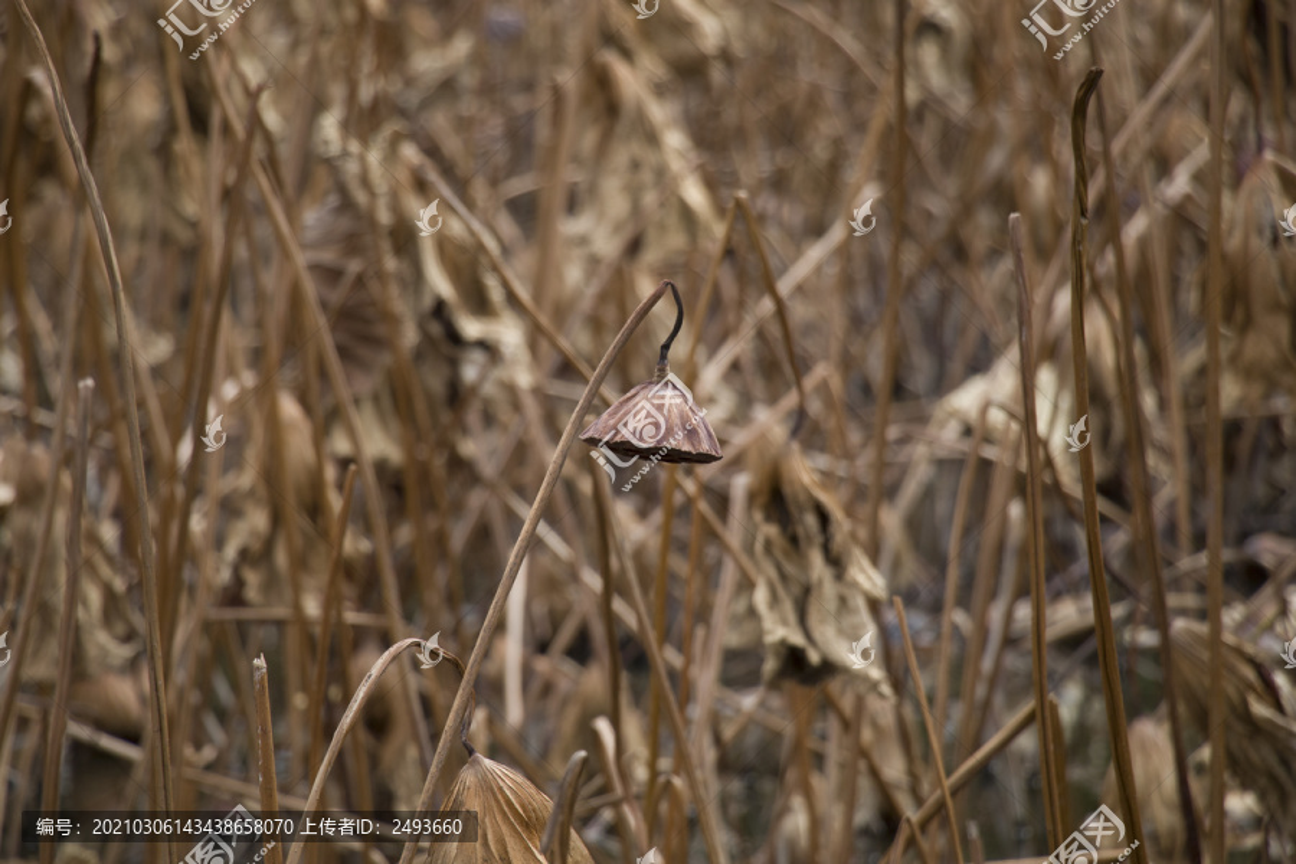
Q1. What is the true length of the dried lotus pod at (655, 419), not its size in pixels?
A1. 0.094 m.

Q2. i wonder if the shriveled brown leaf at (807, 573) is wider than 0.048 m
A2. Yep.

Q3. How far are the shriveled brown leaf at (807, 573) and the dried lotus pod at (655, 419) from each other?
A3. 0.324 m.

